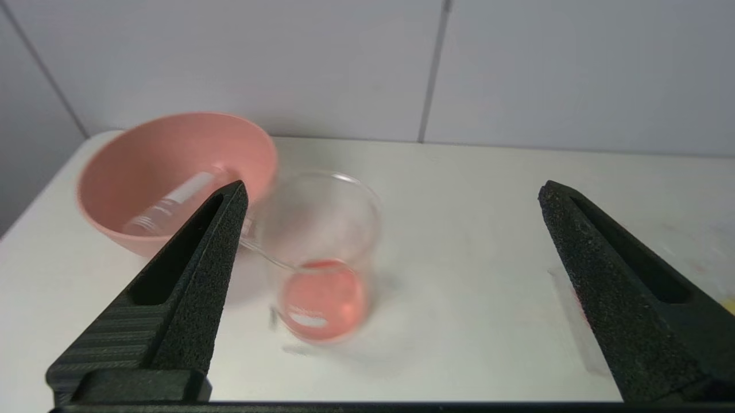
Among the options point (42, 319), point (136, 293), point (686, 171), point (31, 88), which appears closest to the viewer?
point (136, 293)

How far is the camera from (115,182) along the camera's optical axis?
12.08 inches

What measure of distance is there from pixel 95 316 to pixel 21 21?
0.278 meters

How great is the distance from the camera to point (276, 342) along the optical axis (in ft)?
0.935

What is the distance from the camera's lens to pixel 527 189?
40.6 centimetres

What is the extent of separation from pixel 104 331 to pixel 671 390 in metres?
0.103

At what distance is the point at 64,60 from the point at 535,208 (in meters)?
0.501

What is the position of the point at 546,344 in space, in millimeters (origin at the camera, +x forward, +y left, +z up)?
(290, -144, -111)

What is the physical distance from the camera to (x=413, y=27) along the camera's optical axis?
1.127 ft

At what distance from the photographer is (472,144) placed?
451 mm

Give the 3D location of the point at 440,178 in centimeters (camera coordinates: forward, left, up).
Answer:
(41.2, -8.5, 2.8)

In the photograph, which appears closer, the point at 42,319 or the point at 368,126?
the point at 42,319

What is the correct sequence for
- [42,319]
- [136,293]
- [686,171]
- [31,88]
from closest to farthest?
[136,293] < [42,319] < [31,88] < [686,171]

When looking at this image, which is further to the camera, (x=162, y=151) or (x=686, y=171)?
(x=686, y=171)

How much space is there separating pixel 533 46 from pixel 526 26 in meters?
0.023

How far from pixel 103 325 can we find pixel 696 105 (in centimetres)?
54.3

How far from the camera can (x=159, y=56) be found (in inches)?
14.37

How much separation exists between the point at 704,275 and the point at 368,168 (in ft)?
1.099

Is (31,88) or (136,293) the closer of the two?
(136,293)

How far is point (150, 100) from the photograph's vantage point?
1.323 ft

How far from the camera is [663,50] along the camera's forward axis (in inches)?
14.01

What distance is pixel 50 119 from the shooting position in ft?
1.372

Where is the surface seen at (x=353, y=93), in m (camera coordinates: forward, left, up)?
(0.399, 0.011, 0.119)
